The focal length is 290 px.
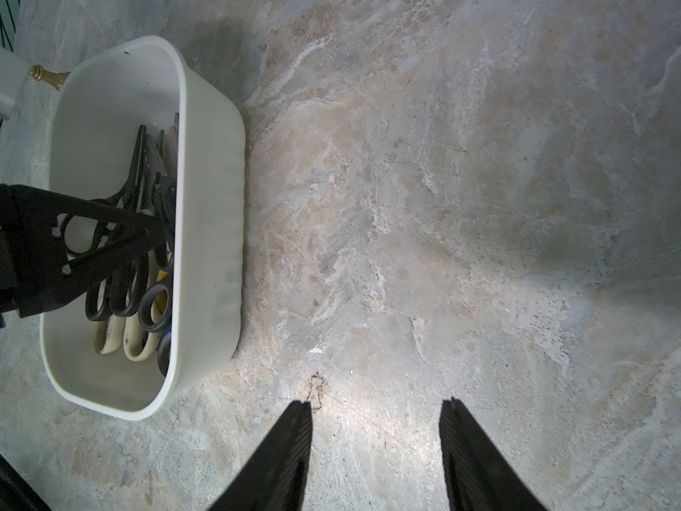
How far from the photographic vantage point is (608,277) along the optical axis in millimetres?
138

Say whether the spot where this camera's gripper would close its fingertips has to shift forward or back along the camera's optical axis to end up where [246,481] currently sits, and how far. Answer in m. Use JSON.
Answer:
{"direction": "back", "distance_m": 0.029}

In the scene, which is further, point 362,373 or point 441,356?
point 362,373

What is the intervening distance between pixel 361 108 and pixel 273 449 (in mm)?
199

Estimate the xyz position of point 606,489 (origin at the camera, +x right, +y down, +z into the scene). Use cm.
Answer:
(14.0, 11.5, 13.7)

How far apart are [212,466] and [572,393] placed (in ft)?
0.933

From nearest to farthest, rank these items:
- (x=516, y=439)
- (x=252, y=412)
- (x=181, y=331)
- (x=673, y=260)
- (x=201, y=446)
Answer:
(x=673, y=260) → (x=516, y=439) → (x=181, y=331) → (x=252, y=412) → (x=201, y=446)

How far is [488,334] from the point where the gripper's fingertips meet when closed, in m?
0.105

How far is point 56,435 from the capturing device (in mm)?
379

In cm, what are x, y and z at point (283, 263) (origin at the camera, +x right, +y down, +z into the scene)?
(-4.4, 0.6, 23.5)

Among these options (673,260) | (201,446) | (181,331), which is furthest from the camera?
(201,446)

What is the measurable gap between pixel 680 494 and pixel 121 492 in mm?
451

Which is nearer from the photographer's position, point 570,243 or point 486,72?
point 570,243

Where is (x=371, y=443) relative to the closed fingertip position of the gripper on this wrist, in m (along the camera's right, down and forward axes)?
(0.011, 0.071, 0.102)

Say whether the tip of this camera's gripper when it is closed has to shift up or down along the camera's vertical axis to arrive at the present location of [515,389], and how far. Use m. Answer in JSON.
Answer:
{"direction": "down", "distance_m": 0.023}

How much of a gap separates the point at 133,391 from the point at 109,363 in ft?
0.159

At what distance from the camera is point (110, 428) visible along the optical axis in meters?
0.333

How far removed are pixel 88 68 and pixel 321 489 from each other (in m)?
0.348

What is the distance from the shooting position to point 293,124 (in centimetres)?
23.5

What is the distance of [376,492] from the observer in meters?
0.195

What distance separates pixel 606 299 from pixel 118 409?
1.011 feet

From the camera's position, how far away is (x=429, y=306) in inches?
7.11

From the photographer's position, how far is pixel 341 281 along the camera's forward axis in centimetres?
21.0

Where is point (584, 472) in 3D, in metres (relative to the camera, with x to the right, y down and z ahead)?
(0.131, 0.109, 0.142)

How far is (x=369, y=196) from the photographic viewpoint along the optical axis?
0.202m

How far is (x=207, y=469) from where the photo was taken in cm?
26.7
